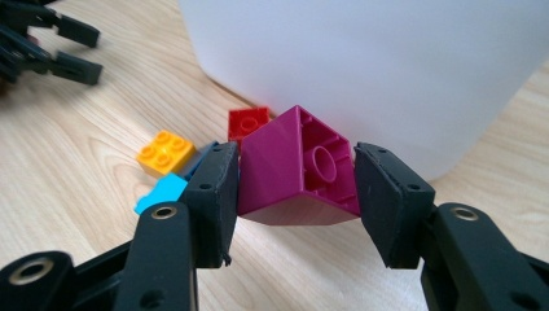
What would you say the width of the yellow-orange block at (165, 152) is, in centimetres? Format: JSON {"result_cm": 3.1}
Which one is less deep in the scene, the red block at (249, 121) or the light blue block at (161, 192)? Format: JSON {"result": "light blue block"}
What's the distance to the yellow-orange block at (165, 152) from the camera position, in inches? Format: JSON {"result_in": 8.1}
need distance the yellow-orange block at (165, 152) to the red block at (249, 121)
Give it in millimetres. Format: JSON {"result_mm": 66}
